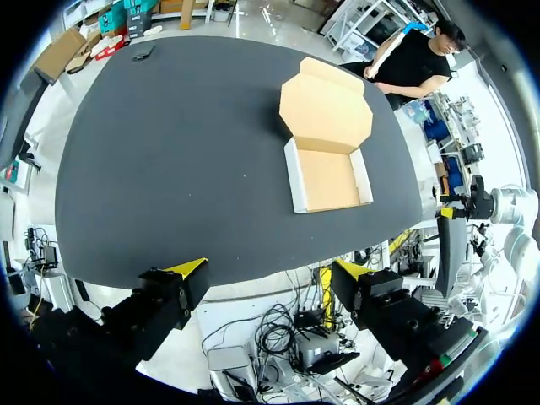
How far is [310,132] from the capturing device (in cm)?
33.7

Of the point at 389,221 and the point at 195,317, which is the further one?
the point at 195,317

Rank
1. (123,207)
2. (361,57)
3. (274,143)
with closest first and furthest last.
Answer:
1. (123,207)
2. (274,143)
3. (361,57)

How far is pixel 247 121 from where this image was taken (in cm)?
35.0

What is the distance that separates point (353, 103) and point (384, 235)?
0.364m

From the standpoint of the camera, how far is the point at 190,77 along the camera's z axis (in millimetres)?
325

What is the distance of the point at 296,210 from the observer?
1.086 ft

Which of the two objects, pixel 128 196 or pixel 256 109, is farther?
pixel 256 109

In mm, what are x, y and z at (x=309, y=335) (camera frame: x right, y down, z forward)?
(234, 851, 844)

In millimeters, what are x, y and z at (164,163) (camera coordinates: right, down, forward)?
(-193, -63, 275)

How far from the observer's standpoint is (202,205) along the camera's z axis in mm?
287

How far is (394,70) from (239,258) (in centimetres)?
140.9

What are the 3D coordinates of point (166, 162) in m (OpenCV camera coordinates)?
(-0.189, -0.064, 0.277)

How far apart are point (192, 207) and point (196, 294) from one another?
221 millimetres

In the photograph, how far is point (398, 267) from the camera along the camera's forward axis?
136.6cm

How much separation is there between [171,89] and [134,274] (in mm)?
391

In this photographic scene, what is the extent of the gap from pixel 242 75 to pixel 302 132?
0.232m

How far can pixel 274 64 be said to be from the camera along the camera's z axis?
424 millimetres

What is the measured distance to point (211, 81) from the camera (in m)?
0.342

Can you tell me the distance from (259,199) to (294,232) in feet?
0.298

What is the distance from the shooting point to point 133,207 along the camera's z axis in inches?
9.50

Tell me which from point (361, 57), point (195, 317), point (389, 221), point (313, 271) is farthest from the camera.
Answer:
point (361, 57)
